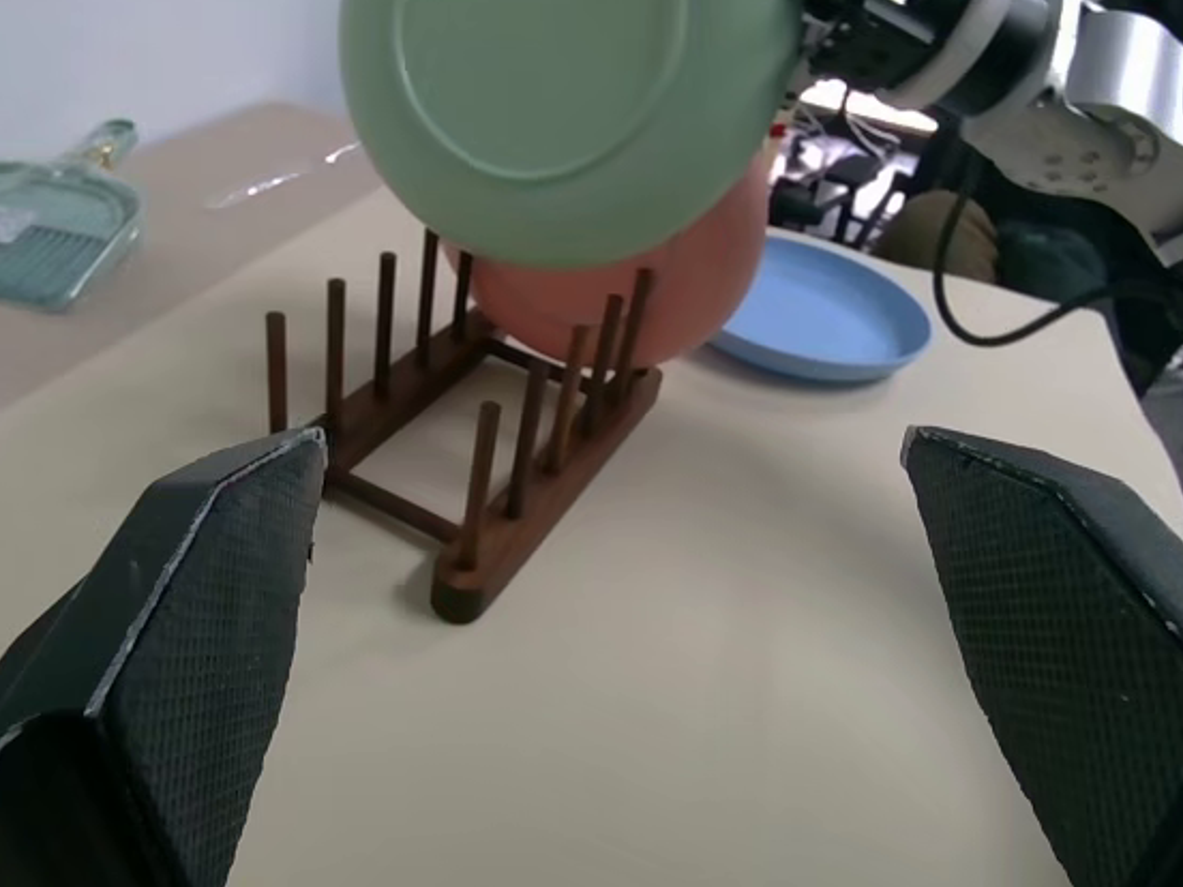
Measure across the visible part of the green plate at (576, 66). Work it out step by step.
True span ~ 17.6 cm
Edges: (343, 66), (791, 66)
Span in the image = 791 - 343 = 448 px
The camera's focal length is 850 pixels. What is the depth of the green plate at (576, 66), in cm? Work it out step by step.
Depth = focal length * true span / span in the image = 850 * 17.6 / 448 = 33.4 cm
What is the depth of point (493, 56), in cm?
31.9
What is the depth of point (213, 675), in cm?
7.0
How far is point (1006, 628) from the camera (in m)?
0.080
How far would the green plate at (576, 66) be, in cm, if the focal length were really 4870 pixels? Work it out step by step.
Depth = focal length * true span / span in the image = 4870 * 17.6 / 448 = 191.3 cm
